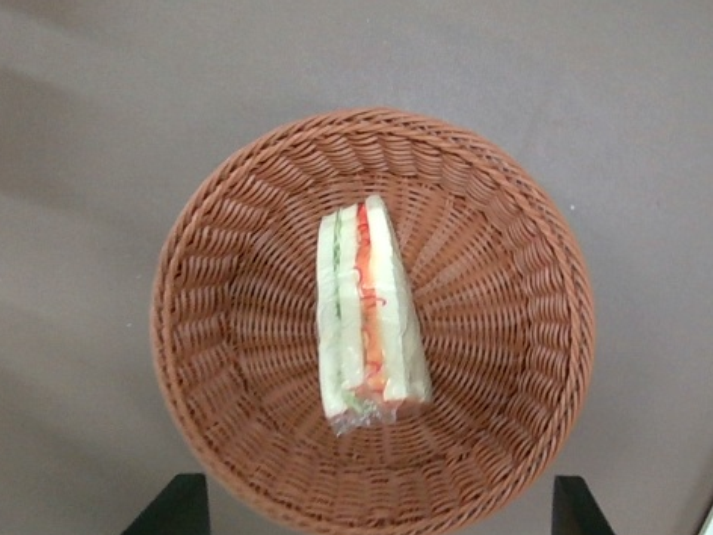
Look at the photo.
To center on the basket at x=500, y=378, the arm must translate right.
Getting the TCP in line with the sandwich takes 2 cm left and 1 cm up.
The along-axis distance from the fingertips to the sandwich works out to 17 cm.
The basket lies ahead of the gripper tips, along the gripper axis, by 26 cm.
